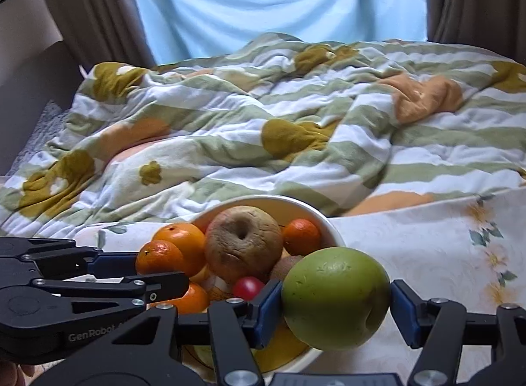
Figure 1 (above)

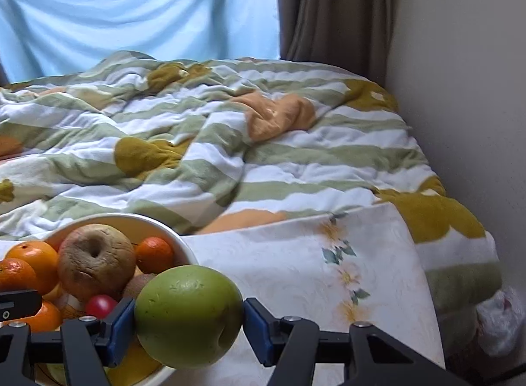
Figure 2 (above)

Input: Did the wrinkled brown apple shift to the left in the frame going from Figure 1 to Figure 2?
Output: yes
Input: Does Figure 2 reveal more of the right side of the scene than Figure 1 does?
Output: yes
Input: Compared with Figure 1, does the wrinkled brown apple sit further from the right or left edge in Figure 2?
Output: right
